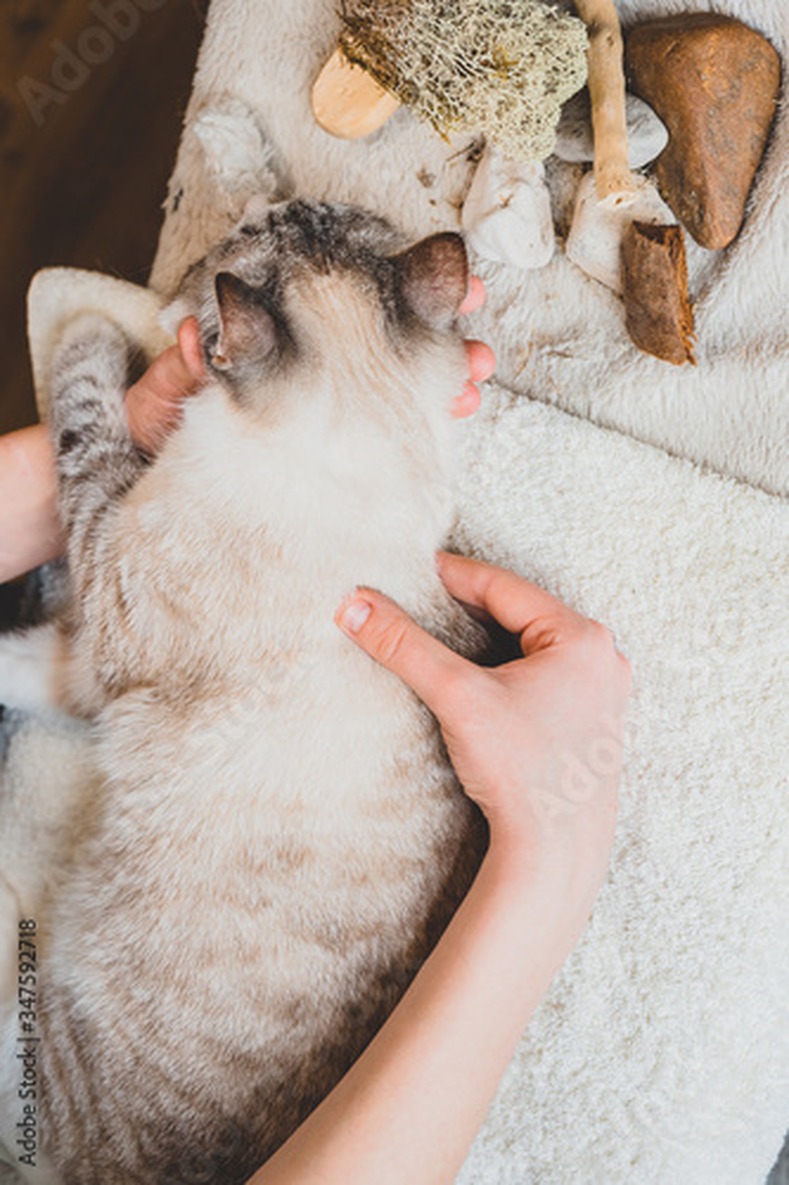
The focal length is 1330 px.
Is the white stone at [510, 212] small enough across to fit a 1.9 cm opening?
no
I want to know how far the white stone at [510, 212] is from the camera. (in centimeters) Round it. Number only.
51
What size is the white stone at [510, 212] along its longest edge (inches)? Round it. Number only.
2
